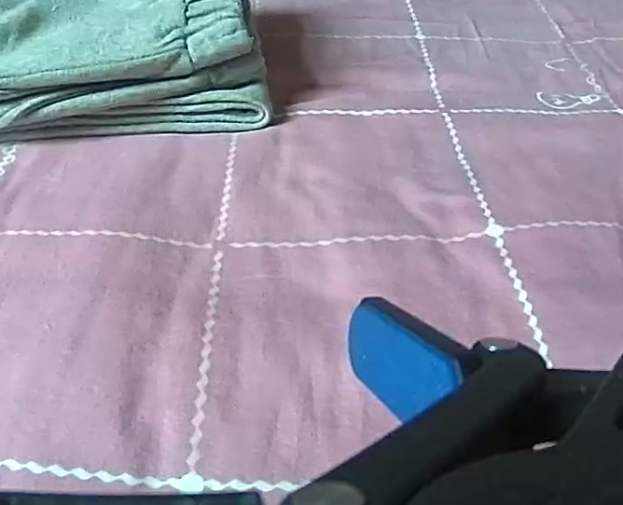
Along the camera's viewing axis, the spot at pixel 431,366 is 4.4 inches out.
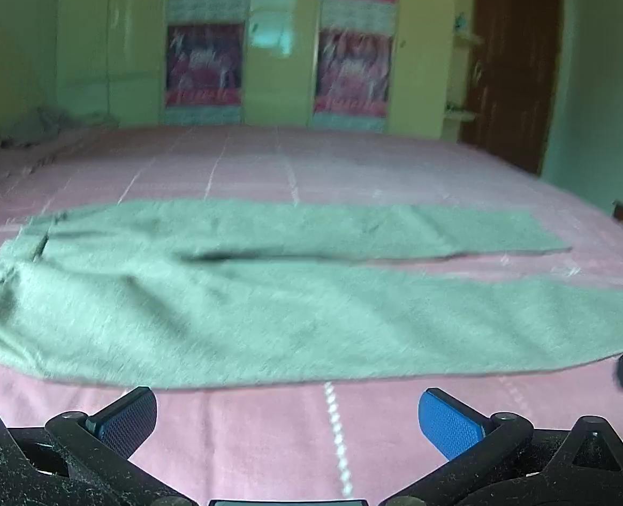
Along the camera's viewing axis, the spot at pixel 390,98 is 84.5 inches out.
